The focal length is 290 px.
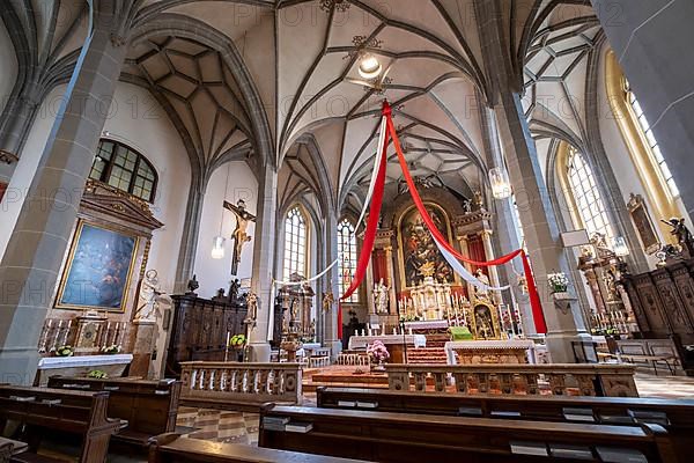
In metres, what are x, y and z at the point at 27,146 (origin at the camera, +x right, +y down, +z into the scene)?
(-7.18, -1.91, 6.61)

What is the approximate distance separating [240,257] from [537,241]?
10389mm

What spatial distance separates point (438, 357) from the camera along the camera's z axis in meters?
9.34

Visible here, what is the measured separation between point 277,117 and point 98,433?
9119 millimetres

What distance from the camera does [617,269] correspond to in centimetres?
997

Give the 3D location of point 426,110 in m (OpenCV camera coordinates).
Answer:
(3.25, -4.96, 12.09)

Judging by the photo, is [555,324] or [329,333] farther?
[329,333]

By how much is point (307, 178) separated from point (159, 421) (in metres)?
11.9

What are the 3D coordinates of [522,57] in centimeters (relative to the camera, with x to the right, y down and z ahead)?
(399, -396, 670)

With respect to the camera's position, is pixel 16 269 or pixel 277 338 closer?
pixel 16 269

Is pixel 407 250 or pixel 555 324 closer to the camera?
pixel 555 324

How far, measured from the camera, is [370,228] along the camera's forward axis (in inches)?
270

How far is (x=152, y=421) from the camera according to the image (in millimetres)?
3172

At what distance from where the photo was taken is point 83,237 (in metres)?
7.38

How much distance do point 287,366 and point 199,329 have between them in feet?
20.7

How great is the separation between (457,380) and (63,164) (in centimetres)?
608

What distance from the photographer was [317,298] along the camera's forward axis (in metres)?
14.1

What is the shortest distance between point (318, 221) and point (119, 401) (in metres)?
13.6

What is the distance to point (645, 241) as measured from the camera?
30.1 feet

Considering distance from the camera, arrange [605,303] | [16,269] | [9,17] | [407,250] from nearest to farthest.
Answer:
[16,269]
[9,17]
[605,303]
[407,250]

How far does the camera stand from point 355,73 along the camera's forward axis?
10234mm

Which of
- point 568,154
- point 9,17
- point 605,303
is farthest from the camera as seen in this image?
point 568,154

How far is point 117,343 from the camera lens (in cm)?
748
